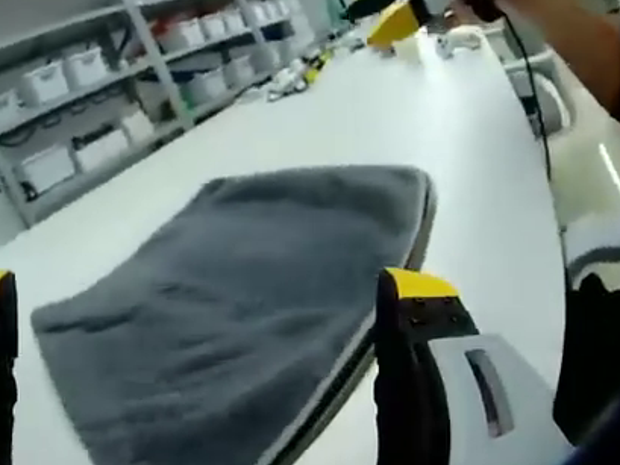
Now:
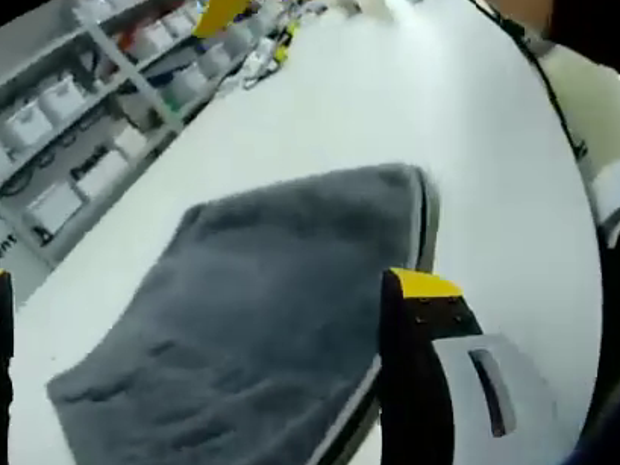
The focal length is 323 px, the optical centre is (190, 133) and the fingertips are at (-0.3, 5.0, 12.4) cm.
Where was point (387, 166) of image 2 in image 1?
[400, 166]
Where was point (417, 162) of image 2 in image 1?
[426, 169]
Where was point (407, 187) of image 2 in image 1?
[415, 182]
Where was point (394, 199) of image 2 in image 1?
[405, 188]
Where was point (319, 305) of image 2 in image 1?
[332, 258]
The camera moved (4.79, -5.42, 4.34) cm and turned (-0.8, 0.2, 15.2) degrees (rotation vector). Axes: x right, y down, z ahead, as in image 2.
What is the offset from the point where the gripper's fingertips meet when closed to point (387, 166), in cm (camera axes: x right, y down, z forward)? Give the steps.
In image 1: (400, 166)
Lens distortion: too large to triangulate
Estimated depth: about 22.5 cm
Right of the camera: about 16.0 cm
Down from the camera: about 2.6 cm
From the fingertips = (right, down, depth) - fingertips = (16.0, 2.6, 22.5) - (-0.3, 5.0, 12.4) = (16.3, -2.4, 10.1) cm
Between the fingers? no
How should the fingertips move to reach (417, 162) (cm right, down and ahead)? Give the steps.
In image 1: (426, 169)
Lens distortion: too large to triangulate
Estimated depth: about 23.0 cm
Right of the camera: about 19.9 cm
Down from the camera: about 2.5 cm
From the fingertips = (right, down, depth) - fingertips = (19.9, 2.5, 23.0) - (-0.3, 5.0, 12.4) = (20.2, -2.5, 10.6) cm
Between the fingers? no
